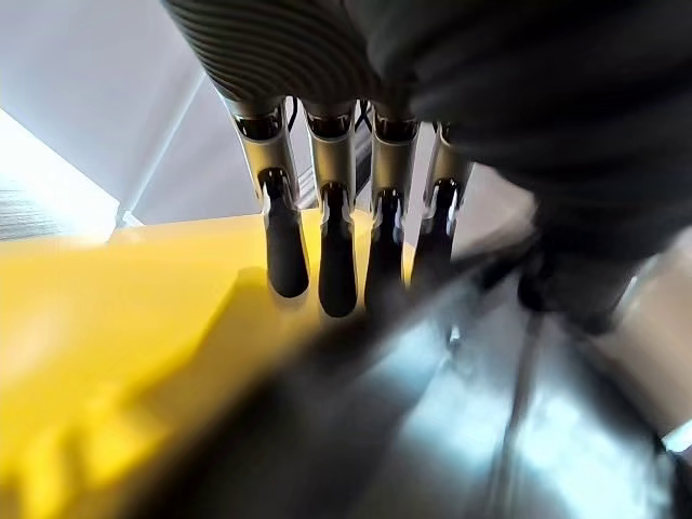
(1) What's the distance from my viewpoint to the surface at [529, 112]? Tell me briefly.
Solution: 0.060 m, roughly.
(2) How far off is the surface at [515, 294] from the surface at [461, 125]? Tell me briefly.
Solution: Roughly 0.121 m in a straight line.
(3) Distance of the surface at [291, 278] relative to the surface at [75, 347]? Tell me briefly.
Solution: Estimated: 0.083 m.
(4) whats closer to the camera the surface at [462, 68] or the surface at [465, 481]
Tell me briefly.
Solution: The surface at [462, 68], it seems.
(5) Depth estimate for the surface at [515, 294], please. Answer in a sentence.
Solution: It's roughly 0.168 m from the lens.
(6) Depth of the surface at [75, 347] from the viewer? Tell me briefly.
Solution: 0.126 m.
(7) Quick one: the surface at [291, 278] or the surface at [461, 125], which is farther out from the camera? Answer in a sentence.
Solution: The surface at [291, 278] lies farther out.
